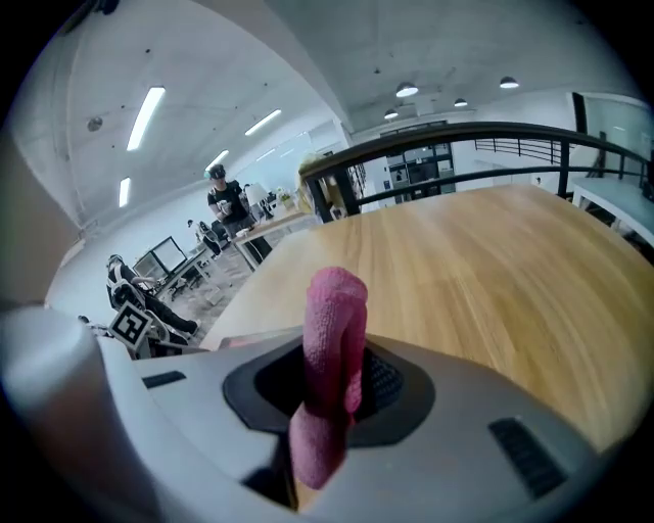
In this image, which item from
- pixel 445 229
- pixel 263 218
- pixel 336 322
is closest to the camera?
pixel 336 322

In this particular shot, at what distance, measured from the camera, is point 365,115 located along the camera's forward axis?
4557mm

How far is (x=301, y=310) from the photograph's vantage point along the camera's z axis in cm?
29.7

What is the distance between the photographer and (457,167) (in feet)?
15.47

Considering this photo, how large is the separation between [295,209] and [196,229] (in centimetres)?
466.5

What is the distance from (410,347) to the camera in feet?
0.25

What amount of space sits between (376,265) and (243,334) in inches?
13.11

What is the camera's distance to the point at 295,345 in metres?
0.08

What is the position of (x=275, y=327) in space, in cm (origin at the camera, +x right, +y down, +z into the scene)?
(-11.4, 14.4, 28.0)

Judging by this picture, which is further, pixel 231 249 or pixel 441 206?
pixel 231 249

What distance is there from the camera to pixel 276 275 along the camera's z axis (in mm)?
455

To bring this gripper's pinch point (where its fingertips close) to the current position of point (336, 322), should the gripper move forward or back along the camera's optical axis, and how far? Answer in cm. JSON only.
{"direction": "back", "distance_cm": 3.1}

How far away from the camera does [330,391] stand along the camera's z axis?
71 millimetres

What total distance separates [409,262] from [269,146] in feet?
19.15

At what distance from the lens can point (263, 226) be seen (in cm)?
126.9

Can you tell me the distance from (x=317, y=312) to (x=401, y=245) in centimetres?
32.4

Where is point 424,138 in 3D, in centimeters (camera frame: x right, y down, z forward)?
(36.7, -46.8, 46.8)

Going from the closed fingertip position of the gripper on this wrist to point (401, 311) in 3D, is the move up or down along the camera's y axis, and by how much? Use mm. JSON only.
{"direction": "down", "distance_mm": 32}

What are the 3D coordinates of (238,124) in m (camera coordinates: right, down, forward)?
(-2.882, -4.037, 3.394)

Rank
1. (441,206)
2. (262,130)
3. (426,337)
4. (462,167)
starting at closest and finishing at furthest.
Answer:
1. (426,337)
2. (441,206)
3. (262,130)
4. (462,167)

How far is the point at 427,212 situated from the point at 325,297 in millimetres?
484

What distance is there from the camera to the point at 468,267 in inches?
8.60

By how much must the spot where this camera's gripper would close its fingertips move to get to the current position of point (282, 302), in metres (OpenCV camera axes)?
(-0.109, 0.057, 0.230)

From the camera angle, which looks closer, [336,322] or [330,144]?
[336,322]

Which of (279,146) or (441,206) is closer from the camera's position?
(441,206)

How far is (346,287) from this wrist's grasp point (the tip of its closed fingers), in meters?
0.04

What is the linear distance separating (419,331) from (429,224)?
1.009 feet
